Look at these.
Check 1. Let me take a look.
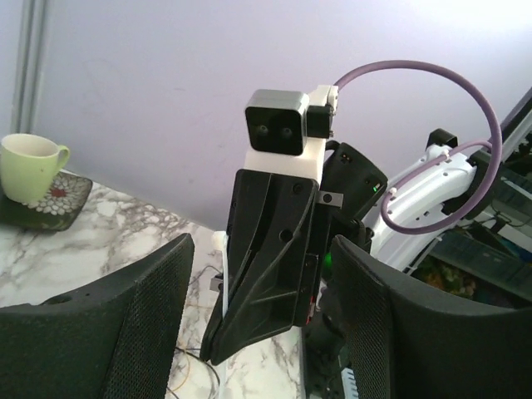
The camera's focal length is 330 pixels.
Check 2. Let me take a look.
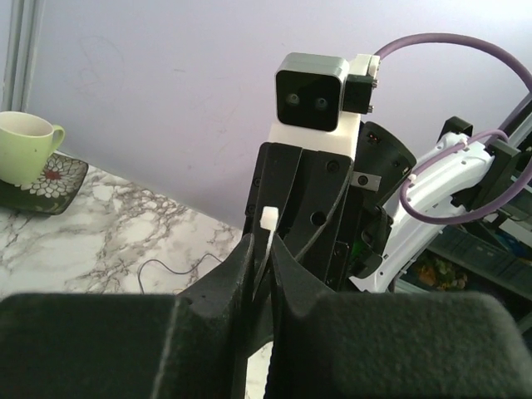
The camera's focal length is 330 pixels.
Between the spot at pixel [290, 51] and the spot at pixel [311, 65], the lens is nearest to the spot at pixel [311, 65].
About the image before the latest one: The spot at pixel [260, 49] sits 687 millimetres from the camera.
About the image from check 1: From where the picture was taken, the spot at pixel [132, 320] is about 83 millimetres away.
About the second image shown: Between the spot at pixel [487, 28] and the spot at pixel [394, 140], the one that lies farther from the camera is the spot at pixel [487, 28].
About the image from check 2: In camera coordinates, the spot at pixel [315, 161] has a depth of 191 millimetres.
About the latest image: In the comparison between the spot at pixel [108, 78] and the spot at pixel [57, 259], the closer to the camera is the spot at pixel [57, 259].
